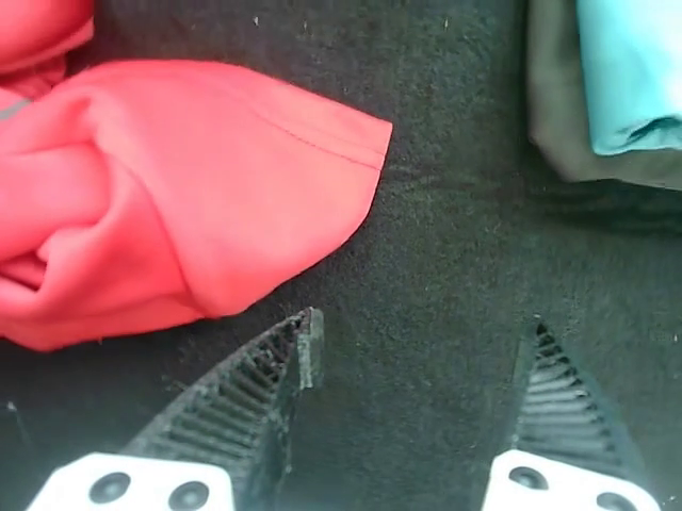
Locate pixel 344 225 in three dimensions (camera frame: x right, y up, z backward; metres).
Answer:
(0.003, 0.009, -0.178)

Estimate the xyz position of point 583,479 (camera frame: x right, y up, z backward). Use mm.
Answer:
(38, -36, -75)

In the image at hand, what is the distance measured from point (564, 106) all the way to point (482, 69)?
3.7cm

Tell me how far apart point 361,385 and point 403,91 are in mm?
117

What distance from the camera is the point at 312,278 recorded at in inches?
7.56

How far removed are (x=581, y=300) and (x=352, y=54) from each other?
5.12 inches

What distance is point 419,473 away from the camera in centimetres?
19.1

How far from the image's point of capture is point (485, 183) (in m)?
0.188

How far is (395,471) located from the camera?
0.192 meters

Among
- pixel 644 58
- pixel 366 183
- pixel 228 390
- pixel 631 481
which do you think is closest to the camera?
pixel 631 481

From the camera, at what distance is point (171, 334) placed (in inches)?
7.68

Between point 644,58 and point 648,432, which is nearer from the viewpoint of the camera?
point 644,58

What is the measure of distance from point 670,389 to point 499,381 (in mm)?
65

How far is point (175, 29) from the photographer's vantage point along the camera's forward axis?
0.193m

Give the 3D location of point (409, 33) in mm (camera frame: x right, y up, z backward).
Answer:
(29, 83, -188)

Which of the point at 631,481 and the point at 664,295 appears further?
the point at 664,295

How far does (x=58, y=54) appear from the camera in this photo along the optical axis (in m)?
0.178

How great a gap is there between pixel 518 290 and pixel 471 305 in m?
0.019

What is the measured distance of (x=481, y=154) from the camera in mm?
187

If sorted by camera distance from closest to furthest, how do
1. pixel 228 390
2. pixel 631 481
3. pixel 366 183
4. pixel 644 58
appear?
pixel 631 481 → pixel 228 390 → pixel 644 58 → pixel 366 183

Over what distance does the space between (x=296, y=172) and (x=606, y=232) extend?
120 mm

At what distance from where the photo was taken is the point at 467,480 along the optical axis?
0.625 feet

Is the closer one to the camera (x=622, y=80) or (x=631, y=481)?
(x=631, y=481)
